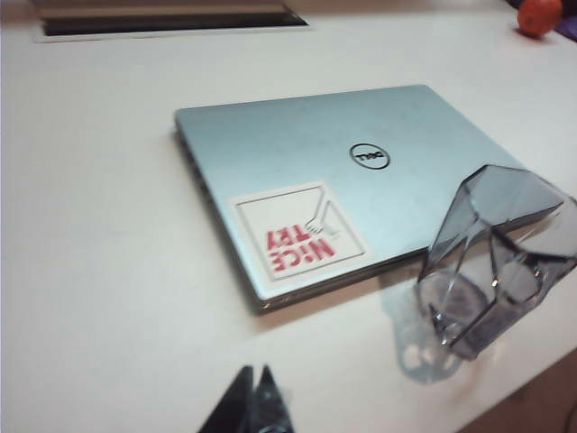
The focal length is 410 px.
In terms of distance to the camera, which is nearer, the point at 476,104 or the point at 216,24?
the point at 476,104

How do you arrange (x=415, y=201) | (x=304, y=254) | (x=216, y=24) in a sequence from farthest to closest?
(x=216, y=24), (x=415, y=201), (x=304, y=254)

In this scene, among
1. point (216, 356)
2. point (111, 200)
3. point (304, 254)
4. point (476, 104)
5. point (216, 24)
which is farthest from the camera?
point (216, 24)

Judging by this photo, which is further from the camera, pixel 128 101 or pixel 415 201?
pixel 128 101

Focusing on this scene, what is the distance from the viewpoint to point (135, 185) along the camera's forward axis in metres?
0.35

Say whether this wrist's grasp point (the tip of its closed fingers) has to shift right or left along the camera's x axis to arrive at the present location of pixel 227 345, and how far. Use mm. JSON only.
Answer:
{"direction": "left", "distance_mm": 35}

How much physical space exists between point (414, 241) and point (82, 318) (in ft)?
0.80

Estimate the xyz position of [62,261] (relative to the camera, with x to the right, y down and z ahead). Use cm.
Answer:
(-16.2, 3.0, 28.5)

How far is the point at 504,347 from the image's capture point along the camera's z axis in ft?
0.97

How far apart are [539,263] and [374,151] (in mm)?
216

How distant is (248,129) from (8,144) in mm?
208

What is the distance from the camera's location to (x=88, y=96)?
16.74 inches

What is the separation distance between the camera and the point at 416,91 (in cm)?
51.2

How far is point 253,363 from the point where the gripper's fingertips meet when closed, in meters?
0.17

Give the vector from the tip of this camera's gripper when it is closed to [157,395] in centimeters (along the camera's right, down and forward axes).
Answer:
(-7.0, 6.4, 14.0)

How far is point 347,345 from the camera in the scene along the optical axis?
276 millimetres

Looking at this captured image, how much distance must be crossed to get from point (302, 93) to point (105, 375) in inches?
14.94

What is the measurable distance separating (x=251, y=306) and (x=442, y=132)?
11.75 inches

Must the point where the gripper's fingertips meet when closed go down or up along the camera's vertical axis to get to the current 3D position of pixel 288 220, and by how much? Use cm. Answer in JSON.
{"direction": "up", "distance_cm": 3.6}

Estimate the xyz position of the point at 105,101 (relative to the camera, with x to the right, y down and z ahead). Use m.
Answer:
(-0.196, -0.120, 0.424)

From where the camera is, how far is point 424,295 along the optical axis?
1.020 ft

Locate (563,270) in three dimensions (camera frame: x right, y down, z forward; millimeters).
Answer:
(145, 29, 223)

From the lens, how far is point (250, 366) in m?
0.26

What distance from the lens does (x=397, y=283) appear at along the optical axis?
1.051ft

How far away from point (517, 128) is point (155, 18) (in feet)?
1.70

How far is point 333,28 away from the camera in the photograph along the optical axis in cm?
66.7

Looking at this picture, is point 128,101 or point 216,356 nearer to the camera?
point 216,356
